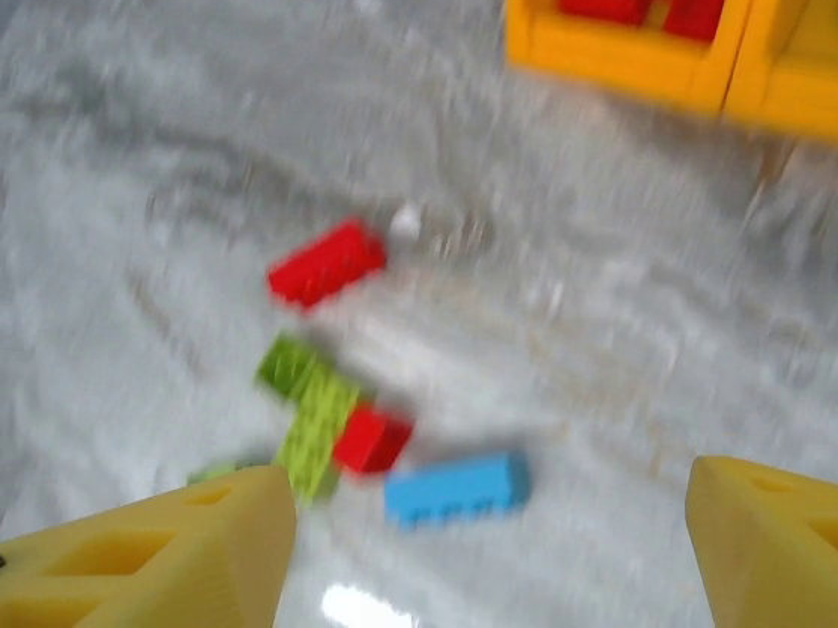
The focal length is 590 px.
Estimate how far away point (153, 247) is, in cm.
42.4
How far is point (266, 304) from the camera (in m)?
0.373
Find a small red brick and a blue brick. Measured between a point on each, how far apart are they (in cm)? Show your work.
Small red brick: at (371, 436), depth ≈ 28.7 cm
Blue brick: at (454, 487), depth ≈ 26.6 cm
Offset across the image ≈ 4.5 cm
Depth offset = 28.7 − 26.6 = 2.1 cm
Straight-line distance = √(offset across the image² + depth offset²) = √(4.5² + 2.1²) = 5.0 cm
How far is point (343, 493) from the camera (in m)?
0.318
